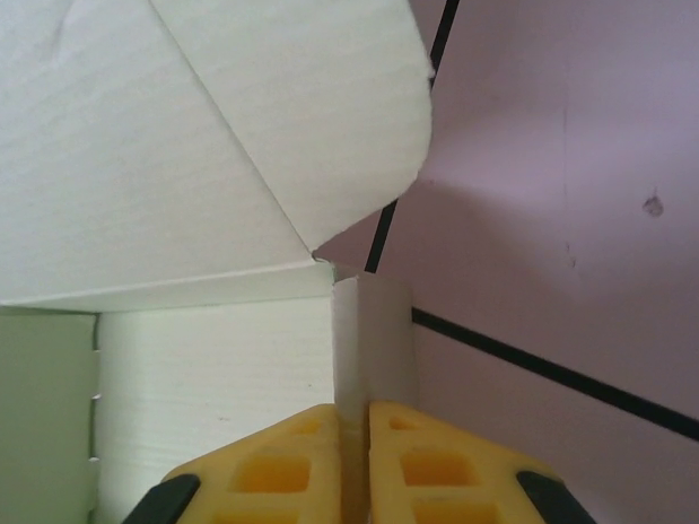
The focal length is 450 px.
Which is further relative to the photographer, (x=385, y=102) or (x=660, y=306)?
(x=660, y=306)

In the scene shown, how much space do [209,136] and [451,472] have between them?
70 mm

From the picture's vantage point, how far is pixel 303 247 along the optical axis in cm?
9.6

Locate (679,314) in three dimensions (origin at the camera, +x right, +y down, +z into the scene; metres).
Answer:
(0.067, 0.011, 0.091)

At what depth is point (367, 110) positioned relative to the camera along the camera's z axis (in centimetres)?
6.8

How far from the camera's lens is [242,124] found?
76mm

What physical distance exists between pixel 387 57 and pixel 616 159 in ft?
0.219

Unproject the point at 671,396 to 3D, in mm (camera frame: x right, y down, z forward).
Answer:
(65, 27, 90)

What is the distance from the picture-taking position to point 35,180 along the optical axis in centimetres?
10.3

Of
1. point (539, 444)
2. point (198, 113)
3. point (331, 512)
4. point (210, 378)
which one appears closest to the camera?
point (331, 512)

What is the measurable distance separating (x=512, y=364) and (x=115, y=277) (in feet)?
0.360

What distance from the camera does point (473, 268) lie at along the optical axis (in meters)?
0.115

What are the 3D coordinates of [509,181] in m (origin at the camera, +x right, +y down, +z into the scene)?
(0.040, -0.020, 0.112)

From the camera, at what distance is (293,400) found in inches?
5.52

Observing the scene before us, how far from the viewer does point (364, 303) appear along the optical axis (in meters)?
0.092

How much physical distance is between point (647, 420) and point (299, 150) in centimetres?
8.9

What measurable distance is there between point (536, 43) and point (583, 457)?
0.324 ft

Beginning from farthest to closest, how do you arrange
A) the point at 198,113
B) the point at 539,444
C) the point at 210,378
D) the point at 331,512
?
the point at 210,378 → the point at 539,444 → the point at 198,113 → the point at 331,512

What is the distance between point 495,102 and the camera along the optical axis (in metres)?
0.116

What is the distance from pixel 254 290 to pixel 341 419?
0.186 feet

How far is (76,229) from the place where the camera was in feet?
0.374

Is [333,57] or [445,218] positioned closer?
[333,57]

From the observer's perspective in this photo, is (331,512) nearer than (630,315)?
Yes
